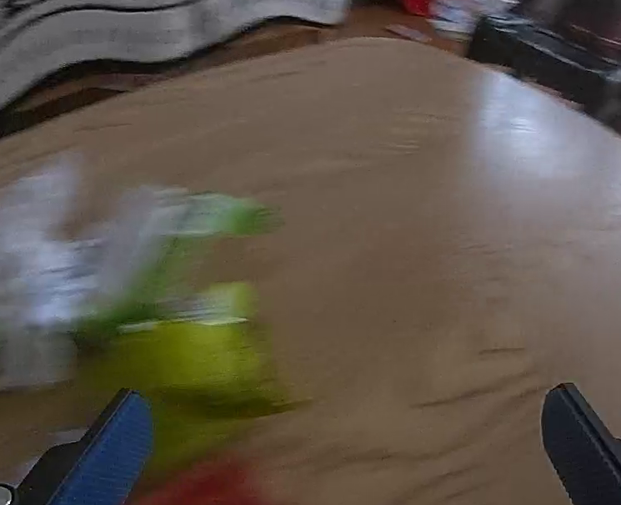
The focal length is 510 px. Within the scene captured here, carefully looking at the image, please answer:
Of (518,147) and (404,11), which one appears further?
(404,11)

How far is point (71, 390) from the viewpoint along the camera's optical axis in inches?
9.10

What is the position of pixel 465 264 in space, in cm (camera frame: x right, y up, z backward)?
(9.6, -0.7, -30.8)

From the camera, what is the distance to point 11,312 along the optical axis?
22.0 cm

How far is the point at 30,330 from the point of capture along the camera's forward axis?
8.40 inches

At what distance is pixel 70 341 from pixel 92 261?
55 mm

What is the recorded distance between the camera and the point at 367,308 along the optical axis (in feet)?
0.91

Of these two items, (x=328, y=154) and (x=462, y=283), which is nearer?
(x=462, y=283)

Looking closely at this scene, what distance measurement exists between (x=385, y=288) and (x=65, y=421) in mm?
188

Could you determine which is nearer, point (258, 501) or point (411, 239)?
point (258, 501)

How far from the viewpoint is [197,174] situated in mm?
364

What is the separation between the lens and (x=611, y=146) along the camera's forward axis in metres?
0.44

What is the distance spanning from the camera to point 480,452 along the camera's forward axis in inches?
8.49

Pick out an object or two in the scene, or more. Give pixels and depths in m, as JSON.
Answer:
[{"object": "yellow-green packet", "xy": [206, 367], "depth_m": 0.195}, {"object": "round wooden table", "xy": [465, 227], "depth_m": 0.334}]

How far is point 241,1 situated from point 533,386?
928mm

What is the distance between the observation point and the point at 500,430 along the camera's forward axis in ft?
0.74

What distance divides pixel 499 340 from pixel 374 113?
251 millimetres

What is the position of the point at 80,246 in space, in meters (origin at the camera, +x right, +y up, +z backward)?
(-0.136, 0.003, -0.281)
